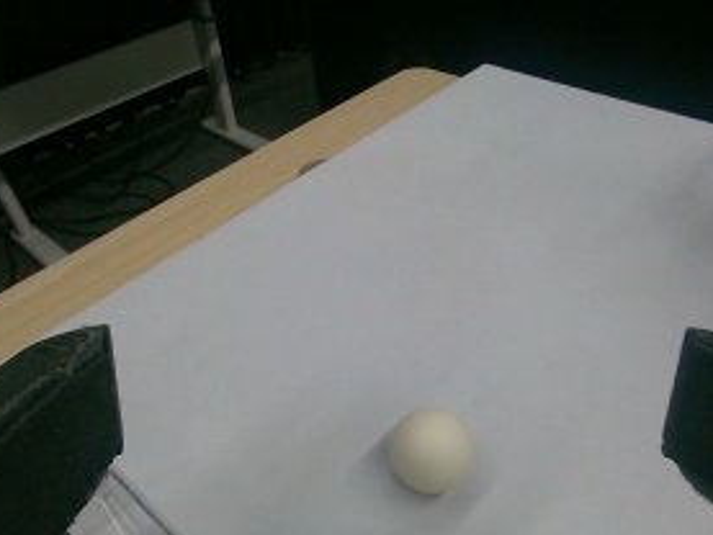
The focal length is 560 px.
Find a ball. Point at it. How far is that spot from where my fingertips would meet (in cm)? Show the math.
Where the fingertips would meet: at (393, 340), depth ≈ 11.2 cm
Ball: at (431, 451), depth ≈ 25.0 cm
Ahead = object depth - fingertip depth = 25.0 - 11.2 = 13.8 cm
Right of the fingertips ≈ 3.0 cm
Down from the fingertips ≈ 5.8 cm
Distance = sqrt(ahead^2 + right^2 + down^2) = sqrt(13.8^2 + 3.0^2 + 5.8^2) = 15.3 cm
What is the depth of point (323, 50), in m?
1.167
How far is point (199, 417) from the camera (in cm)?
31.1
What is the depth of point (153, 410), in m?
0.317
